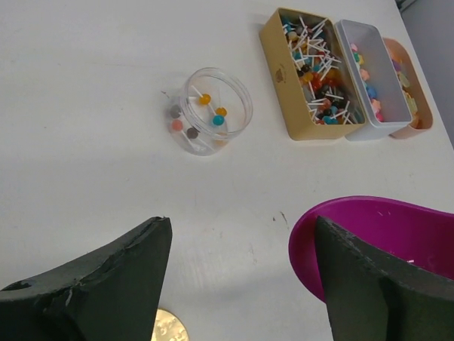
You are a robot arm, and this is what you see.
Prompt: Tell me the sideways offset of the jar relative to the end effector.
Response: Left: 4.3 centimetres.

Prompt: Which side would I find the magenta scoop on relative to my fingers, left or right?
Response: Right.

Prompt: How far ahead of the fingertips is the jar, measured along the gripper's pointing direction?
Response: ~25.0 centimetres.

